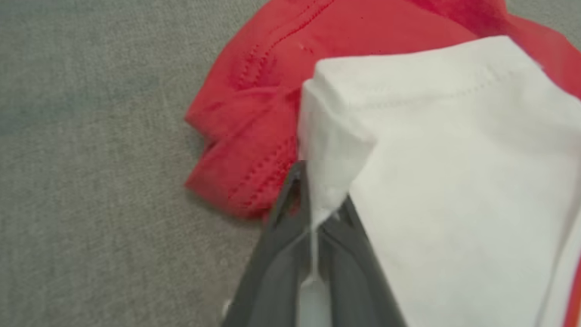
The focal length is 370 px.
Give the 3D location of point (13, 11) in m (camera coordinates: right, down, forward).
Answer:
(-0.109, -0.060, 0.143)

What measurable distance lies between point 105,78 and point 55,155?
1.28 inches

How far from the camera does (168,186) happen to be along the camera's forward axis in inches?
4.46

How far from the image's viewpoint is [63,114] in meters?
0.122

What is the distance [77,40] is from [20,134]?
0.043m

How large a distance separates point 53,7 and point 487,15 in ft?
0.592

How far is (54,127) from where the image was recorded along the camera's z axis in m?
0.120

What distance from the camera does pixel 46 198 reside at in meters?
0.108

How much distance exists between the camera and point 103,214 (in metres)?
0.107

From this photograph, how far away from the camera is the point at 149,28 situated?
0.146 m

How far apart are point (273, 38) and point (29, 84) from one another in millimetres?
86

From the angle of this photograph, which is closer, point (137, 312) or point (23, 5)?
point (137, 312)

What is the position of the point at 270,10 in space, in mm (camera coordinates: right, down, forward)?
(-8, -59, 140)

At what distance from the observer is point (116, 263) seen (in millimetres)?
101

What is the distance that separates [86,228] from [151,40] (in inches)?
2.98

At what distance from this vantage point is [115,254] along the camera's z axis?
10.2 centimetres

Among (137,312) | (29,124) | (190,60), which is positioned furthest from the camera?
(190,60)

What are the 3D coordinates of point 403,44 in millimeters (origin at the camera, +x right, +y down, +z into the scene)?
(45, -47, 144)

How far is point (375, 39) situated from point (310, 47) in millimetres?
28

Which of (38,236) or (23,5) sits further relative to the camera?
(23,5)

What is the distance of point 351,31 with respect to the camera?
14.7 cm

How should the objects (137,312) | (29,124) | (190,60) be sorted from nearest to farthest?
1. (137,312)
2. (29,124)
3. (190,60)

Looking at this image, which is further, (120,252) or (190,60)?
(190,60)
